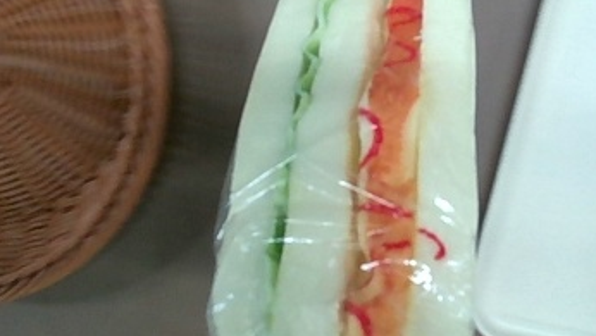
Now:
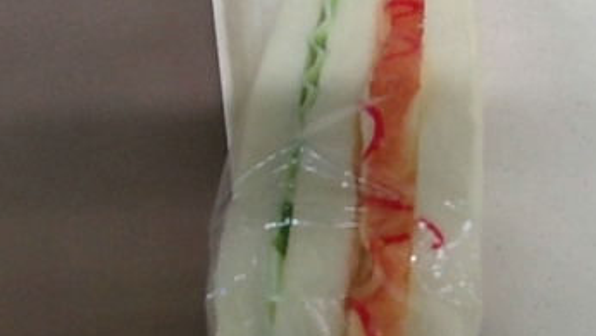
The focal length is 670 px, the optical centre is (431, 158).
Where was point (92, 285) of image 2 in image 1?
hidden
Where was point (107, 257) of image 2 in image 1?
hidden
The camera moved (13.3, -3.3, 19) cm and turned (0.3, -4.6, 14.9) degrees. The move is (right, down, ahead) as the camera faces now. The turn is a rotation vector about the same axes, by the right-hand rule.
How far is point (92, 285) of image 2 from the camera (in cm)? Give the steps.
In image 1: hidden, so can't triangulate
Depth ≈ 22.9 cm
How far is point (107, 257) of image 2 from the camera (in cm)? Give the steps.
In image 1: hidden, so can't triangulate
Depth ≈ 22.7 cm
